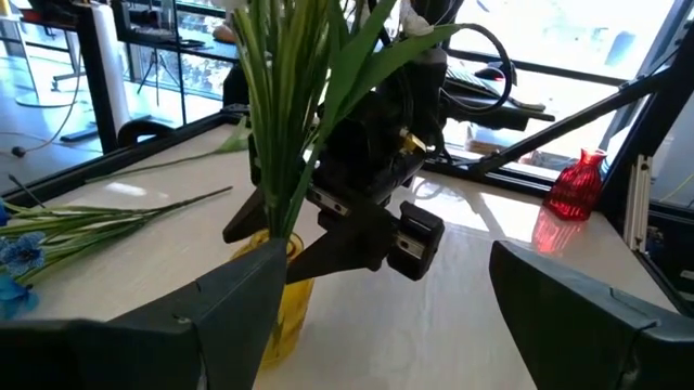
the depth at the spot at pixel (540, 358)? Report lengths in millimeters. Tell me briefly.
Estimated at 81 mm.
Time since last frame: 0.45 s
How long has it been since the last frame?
0.45 s
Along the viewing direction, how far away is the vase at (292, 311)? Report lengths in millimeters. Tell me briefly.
Roughly 255 mm.
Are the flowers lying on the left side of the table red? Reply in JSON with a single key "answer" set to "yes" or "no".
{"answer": "no"}
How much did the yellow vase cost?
Can't tell from the photo.
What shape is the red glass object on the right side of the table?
It has a rounded body that narrows to a neck and flares out at the rim.
